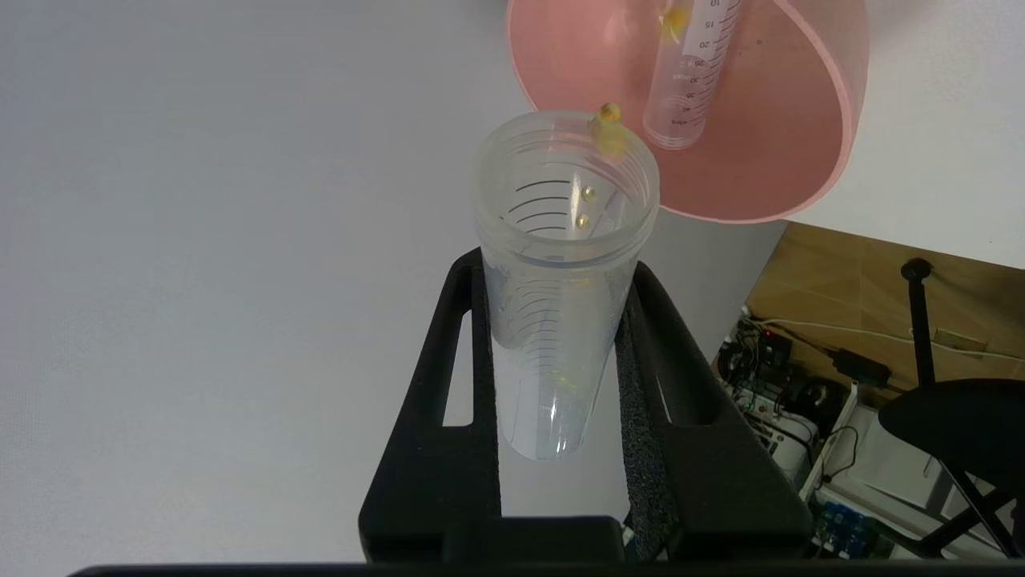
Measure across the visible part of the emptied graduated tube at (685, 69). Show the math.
Physical span ≈ 2.8 cm
Opposite edges: (656, 63), (717, 77)
Span in the image = √((717 - 656)² + (77 - 63)²) = 63 px
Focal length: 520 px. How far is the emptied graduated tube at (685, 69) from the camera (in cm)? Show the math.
Distance = focal length × physical span / span in the image = 520 × 2.8 / 63 = 23.1 cm
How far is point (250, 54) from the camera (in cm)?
23.0
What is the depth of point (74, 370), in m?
0.223
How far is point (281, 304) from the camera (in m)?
0.275
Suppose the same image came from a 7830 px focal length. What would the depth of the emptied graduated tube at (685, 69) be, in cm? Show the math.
Distance = focal length × physical span / span in the image = 7830 × 2.8 / 63 = 348.0 cm
